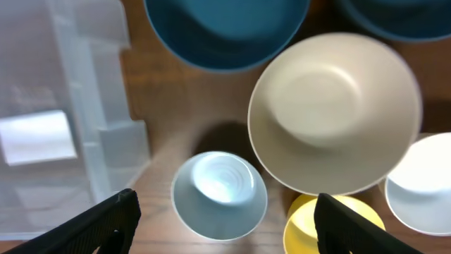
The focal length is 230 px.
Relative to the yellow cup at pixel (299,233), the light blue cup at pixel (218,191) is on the left in the image.
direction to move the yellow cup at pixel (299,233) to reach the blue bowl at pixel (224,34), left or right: left
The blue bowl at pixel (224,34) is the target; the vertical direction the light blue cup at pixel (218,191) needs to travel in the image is up.
